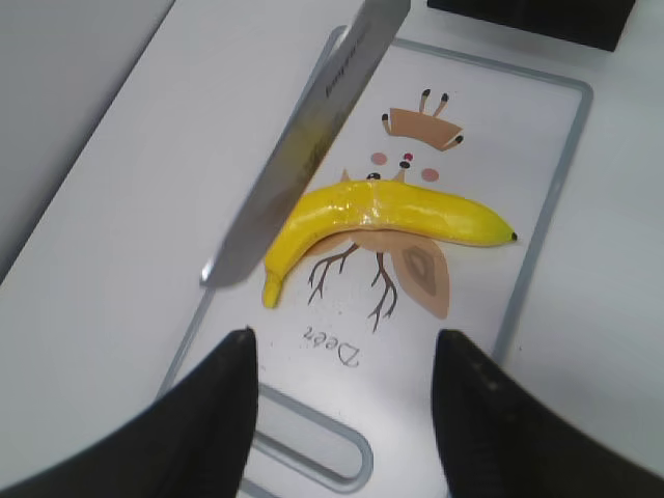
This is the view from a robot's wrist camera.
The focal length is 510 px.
Between the surface at <585, 418> and the surface at <448, 50>, which is further from where the shot was taken?

the surface at <448, 50>

Looking at this photo, what's the depth of the surface at <468, 325> in cm?

35.9 cm

Work out how far the surface at <509, 62> is from the camera's viewpoint. (in cm)

41.4 cm

How far off is the surface at <61, 396> from whoever took this picture in cm?

41.4 cm

So how far away from us is the surface at <142, 228> in this picture in cm?

44.3 cm

